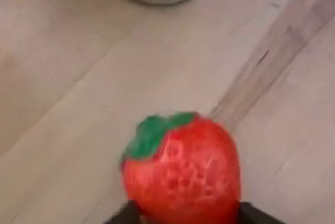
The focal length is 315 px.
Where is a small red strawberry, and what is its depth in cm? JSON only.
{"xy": [183, 177], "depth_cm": 9.7}
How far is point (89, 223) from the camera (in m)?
0.112
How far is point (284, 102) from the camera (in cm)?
12.2
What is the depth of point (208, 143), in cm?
9.9
